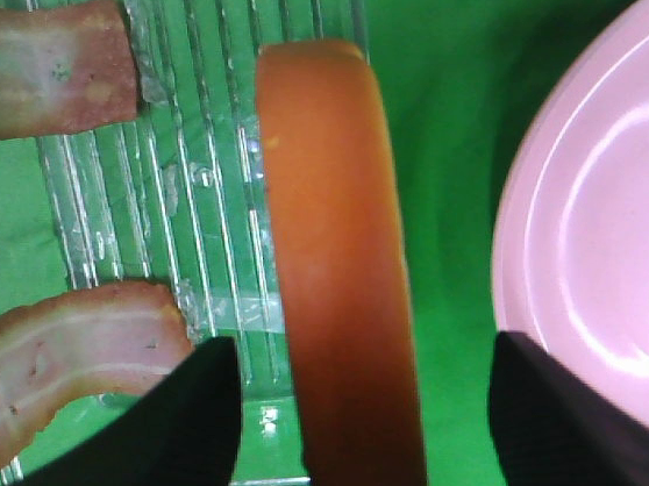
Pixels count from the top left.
**Question:** To remove the bacon strip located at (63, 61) from the shot by discarding one half, left or right, which half goes?
**Answer:** left

**Question:** If the camera had to face away from the bacon strip, which way would it rotate, right or left?
**Answer:** right

